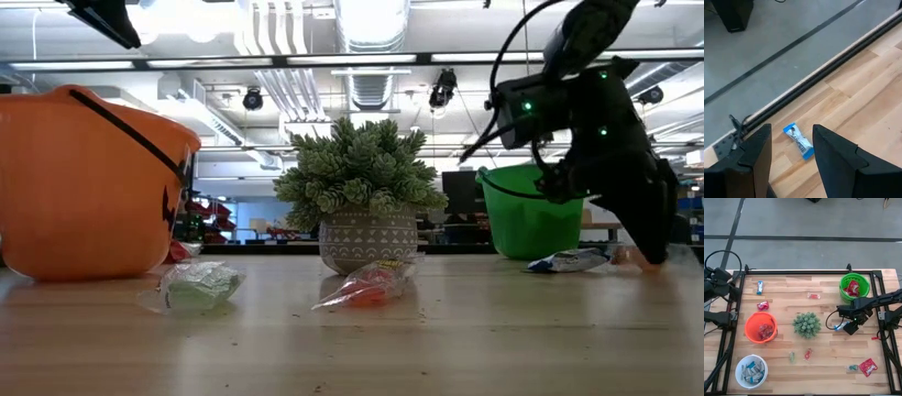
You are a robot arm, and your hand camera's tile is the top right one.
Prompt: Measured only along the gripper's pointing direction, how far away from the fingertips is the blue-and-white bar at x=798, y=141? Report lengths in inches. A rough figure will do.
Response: 10 inches

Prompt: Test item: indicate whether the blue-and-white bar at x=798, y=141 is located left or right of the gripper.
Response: right

